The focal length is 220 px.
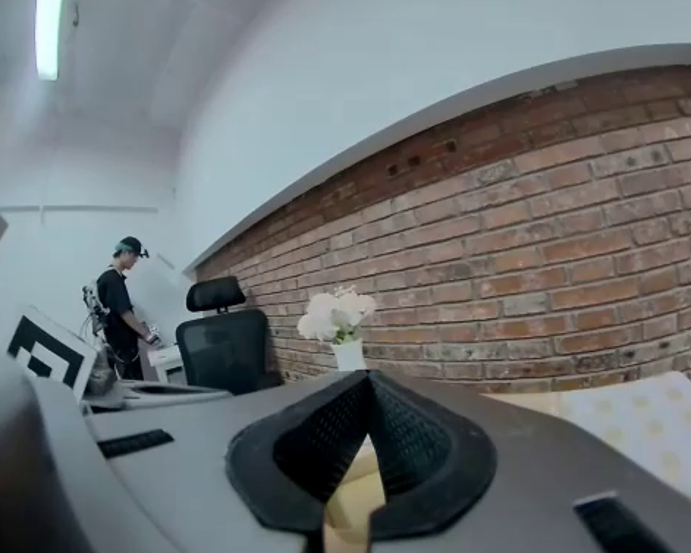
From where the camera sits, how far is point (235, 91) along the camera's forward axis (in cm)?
110.9

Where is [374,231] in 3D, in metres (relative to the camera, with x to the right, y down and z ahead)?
(0.099, -0.155, 0.739)

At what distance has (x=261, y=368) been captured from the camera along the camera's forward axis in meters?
1.145

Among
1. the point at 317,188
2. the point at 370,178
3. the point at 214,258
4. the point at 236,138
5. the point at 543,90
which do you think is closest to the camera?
the point at 543,90

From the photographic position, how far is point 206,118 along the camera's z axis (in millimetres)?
1483

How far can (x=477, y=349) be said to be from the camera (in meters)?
0.555

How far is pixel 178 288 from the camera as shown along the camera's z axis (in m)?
2.128

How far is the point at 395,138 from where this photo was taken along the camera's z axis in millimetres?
572

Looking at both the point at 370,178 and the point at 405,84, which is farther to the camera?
the point at 370,178

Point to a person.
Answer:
[125,307]

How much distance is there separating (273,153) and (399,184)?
1.837 feet

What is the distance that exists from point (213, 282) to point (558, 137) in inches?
65.20

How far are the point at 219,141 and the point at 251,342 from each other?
1.300 meters

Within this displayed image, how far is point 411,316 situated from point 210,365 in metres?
1.131

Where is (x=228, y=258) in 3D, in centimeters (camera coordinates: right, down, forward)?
(-87.2, -12.2, 156.6)

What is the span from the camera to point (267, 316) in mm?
1258

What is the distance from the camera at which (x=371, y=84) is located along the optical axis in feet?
1.691

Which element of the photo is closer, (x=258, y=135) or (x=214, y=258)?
(x=258, y=135)
